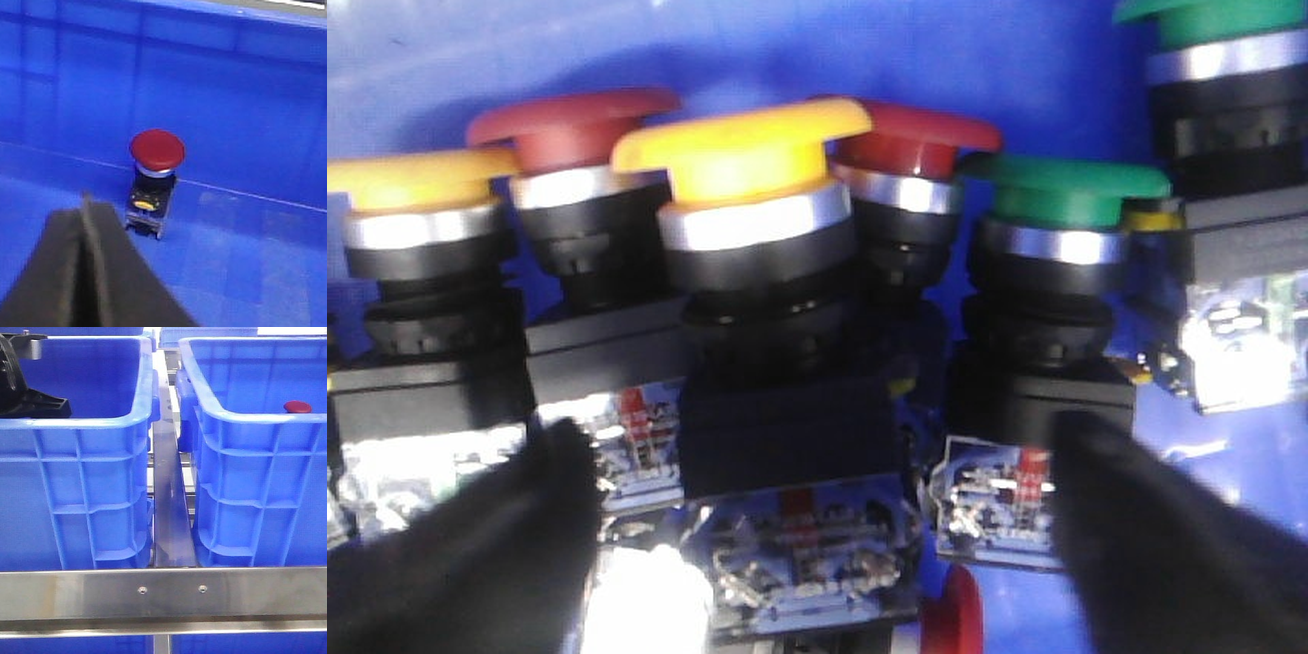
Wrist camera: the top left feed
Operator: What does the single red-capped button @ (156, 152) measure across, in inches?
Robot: 1.5 inches
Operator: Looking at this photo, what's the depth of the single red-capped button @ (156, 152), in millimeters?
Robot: 418 millimeters
